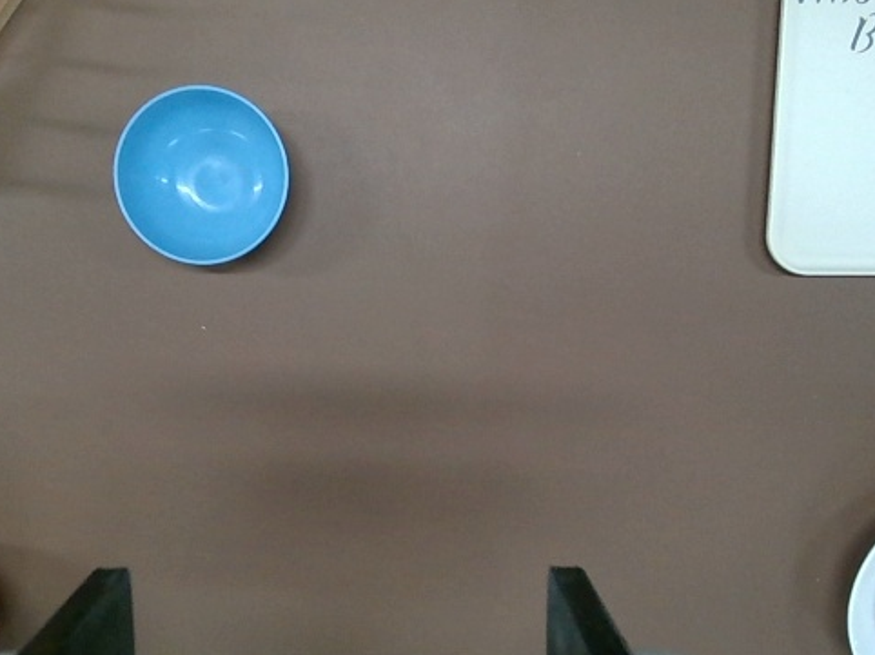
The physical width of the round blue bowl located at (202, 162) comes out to 5 inches.
